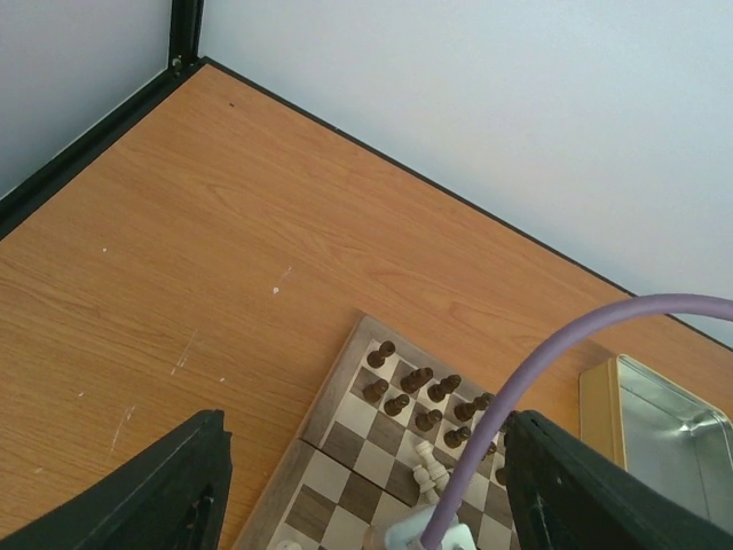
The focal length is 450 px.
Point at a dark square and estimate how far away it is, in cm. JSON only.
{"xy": [312, 510], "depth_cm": 33.2}
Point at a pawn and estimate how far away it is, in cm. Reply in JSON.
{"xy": [393, 407], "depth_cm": 39.5}
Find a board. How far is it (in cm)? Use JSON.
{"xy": [341, 480], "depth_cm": 35.3}
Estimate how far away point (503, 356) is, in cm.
53.1
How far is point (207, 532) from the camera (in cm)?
8.7
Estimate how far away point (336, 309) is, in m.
0.471
